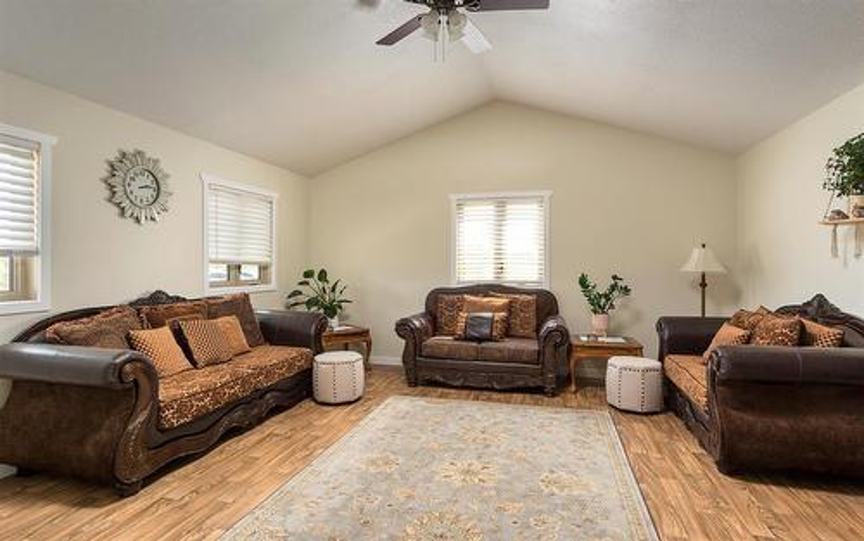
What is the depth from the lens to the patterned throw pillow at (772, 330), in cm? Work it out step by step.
Edges: (752, 329), (801, 333)
Real size parallel to the image plane ≈ 33.1 cm
Size in the image = √((801 - 752)² + (333 - 329)²) = 49 px
Focal length ≈ 450 px
Depth = focal length · real size / size in the image = 450 · 33.1 / 49 = 304.0 cm
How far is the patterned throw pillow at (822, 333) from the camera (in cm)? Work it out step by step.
Edges: (801, 321), (843, 334)
Real size parallel to the image plane ≈ 28.3 cm
Size in the image = √((843 - 801)² + (334 - 321)²) = 44 px
Depth = focal length · real size / size in the image = 450 · 28.3 / 44 = 289.4 cm
